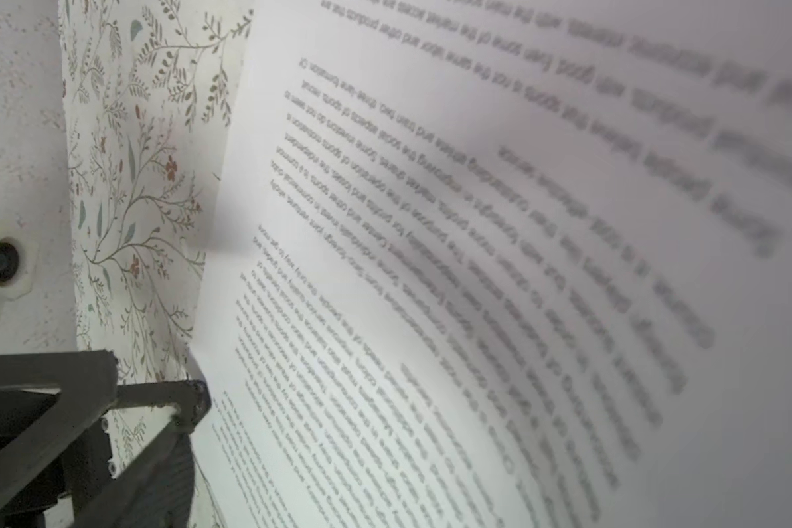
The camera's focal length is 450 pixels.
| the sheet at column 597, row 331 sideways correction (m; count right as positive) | +0.048 |
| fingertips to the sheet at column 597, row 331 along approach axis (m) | 0.005 |
